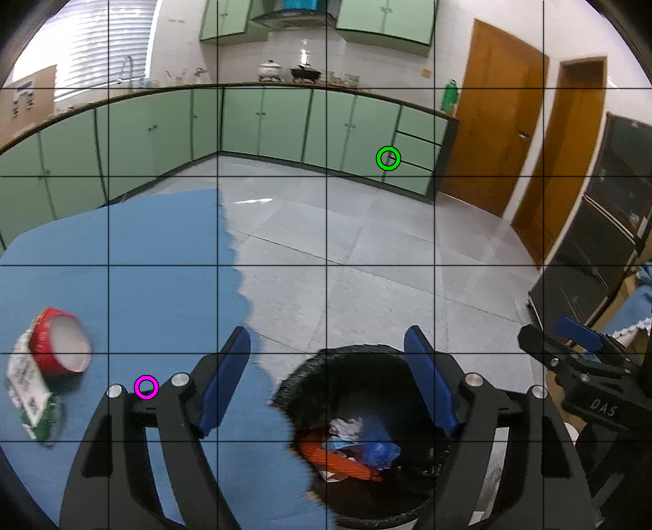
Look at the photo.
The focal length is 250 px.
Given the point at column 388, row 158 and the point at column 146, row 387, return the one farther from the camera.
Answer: I think the point at column 388, row 158.
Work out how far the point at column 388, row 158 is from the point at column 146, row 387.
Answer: 1977 millimeters or so.
